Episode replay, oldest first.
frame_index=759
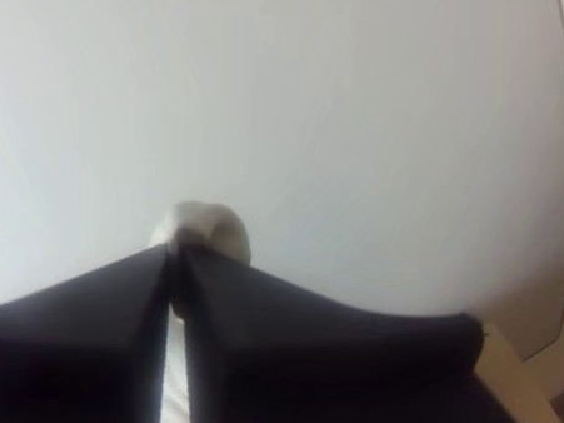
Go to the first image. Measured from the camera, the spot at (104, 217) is 579 millimetres away.
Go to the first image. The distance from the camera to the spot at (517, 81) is 589 millimetres.
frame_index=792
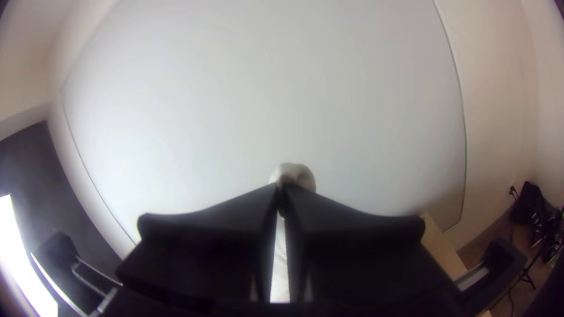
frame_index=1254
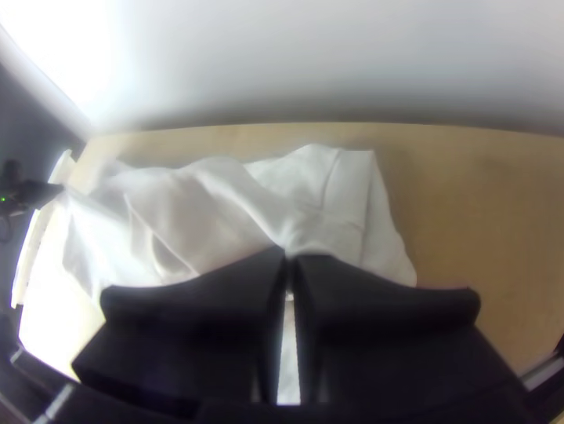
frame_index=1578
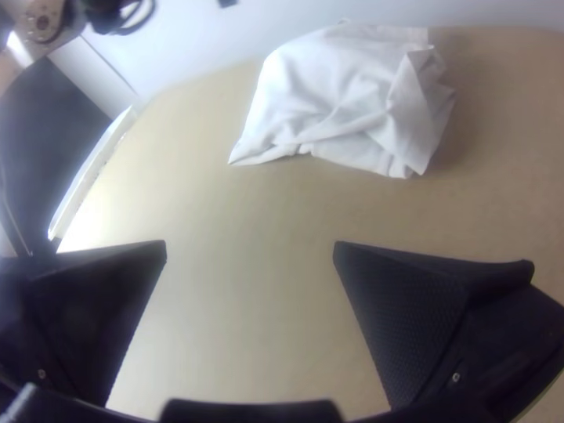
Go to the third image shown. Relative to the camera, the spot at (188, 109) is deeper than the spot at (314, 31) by 274 millimetres.
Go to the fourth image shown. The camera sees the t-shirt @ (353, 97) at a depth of 274 millimetres.
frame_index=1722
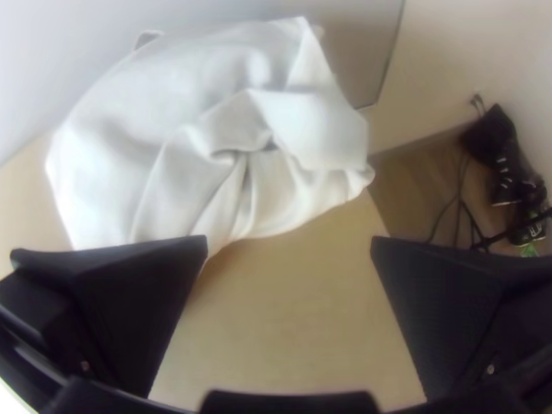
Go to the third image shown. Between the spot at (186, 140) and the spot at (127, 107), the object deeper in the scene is the spot at (127, 107).
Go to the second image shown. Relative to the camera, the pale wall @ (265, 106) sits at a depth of 569 millimetres.
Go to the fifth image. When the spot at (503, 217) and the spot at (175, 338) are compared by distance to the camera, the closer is the spot at (175, 338).
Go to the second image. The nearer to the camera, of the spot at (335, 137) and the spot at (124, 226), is the spot at (335, 137).
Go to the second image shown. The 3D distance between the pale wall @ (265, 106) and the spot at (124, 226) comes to 1162 millimetres.
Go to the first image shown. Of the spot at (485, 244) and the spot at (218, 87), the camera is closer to the spot at (218, 87).
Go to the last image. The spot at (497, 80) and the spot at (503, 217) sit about 659 millimetres from each other.
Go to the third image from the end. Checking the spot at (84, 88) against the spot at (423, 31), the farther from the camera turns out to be the spot at (84, 88).
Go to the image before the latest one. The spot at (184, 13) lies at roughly 579 millimetres from the camera.
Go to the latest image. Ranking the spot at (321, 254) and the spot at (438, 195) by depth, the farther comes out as the spot at (438, 195).
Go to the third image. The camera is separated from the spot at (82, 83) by 600 millimetres.
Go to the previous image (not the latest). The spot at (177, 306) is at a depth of 296 millimetres.
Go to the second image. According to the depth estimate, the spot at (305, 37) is 502 millimetres from the camera.
